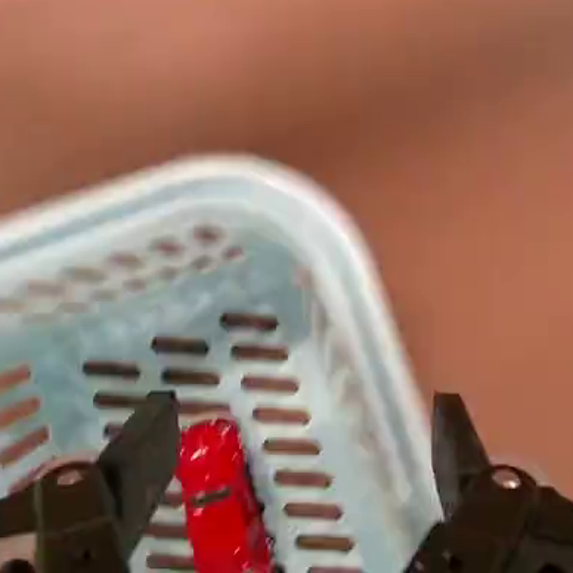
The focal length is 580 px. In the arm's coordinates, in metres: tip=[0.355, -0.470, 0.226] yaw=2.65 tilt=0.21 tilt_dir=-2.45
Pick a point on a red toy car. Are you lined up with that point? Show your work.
Red toy car: pixel (228, 536)
Where the gripper would land: (303, 327)
Gap right in the image ≈ -0.045 m
Gap up in the image ≈ -0.119 m
Image right, in the arm's axes = (cos(yaw), sin(yaw)) = (cos(2.65), sin(2.65)) = (-0.882, 0.472)
Image up, in the arm's axes = (-sin(yaw), cos(yaw)) = (-0.472, -0.882)
Move = gap right × image right + gap up × image up = -0.045 × (-0.882, 0.472) + (-0.119) × (-0.472, -0.882) = (0.096, 0.084) m
New position = tip + move = (0.355, -0.470) + (0.096, 0.084) = (0.451, -0.386) m
Length of the move = √(0.096² + 0.084²) = 0.128 m
Lined up (within 0.02 m)? 0.128 ≥ 0.02, so no
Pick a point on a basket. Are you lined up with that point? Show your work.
Basket: pixel (214, 281)
Where the gripper would land: (303, 327)
Gap right in the image ≈ -0.058 m
Gap up in the image ≈ 0.031 m
Image right, in the arm's axes = (cos(yaw), sin(yaw)) = (cos(2.65), sin(2.65)) = (-0.882, 0.472)
Image up, in the arm's axes = (-sin(yaw), cos(yaw)) = (-0.472, -0.882)
Move = gap right × image right + gap up × image up = -0.058 × (-0.882, 0.472) + 0.031 × (-0.472, -0.882) = (0.037, -0.055) m
New position = tip + move = (0.355, -0.470) + (0.037, -0.055) = (0.392, -0.525) m
Length of the move = √(0.037² + (-0.055)²) = 0.066 m
Lined up (within 0.02 m)? 0.066 ≥ 0.02, so no
